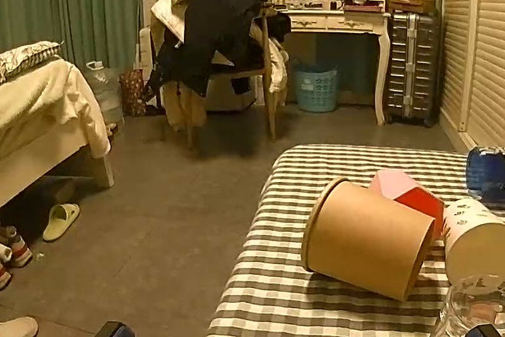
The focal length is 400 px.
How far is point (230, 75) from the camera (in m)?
1.927
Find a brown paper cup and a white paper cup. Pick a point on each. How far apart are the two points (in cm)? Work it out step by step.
Brown paper cup: at (362, 239), depth ≈ 29.4 cm
White paper cup: at (480, 241), depth ≈ 29.9 cm
Gap across the image ≈ 10.0 cm
Depth gap = 29.9 - 29.4 = 0.5 cm
Total distance = sqrt(gap across the image^2 + depth gap^2) = sqrt(10.0^2 + 0.5^2) = 10.0 cm
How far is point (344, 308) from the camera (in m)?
0.311
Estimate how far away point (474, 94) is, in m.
1.801
